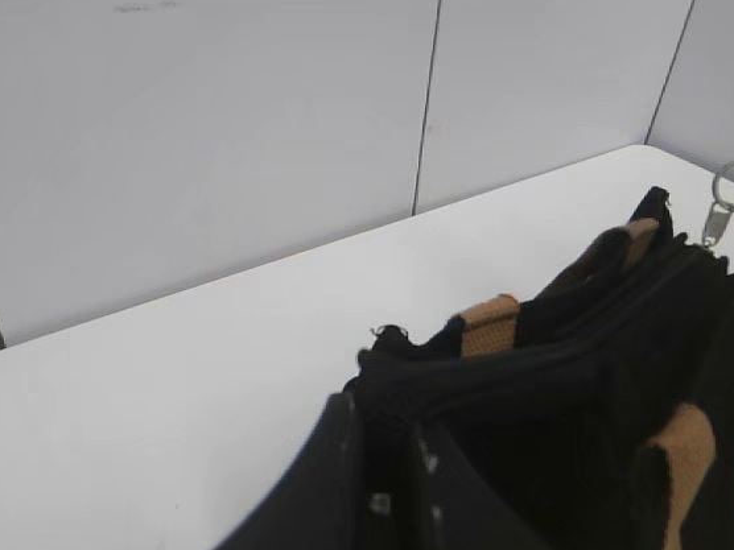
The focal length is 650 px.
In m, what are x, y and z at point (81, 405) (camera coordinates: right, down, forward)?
(-0.190, 0.087, 0.436)

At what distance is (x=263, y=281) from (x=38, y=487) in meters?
0.23

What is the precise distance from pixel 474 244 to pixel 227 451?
0.995 ft

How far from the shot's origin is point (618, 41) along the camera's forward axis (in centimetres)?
70.1

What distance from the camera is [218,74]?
45.9 centimetres

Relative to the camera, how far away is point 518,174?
2.367 feet

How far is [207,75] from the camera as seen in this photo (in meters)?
0.46

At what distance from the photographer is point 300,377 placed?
0.46m

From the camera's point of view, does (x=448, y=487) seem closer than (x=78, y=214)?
Yes

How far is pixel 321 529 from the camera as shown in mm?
76

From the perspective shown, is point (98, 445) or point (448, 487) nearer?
point (448, 487)

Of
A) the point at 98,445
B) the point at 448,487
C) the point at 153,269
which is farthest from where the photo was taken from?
the point at 153,269

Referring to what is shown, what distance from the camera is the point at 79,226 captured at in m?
0.48

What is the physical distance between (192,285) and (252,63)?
7.66 inches

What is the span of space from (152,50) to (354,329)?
24.3 centimetres

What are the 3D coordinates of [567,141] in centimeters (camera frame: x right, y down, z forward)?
(22.9, -15.3, 74.2)

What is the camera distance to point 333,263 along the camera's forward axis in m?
0.57
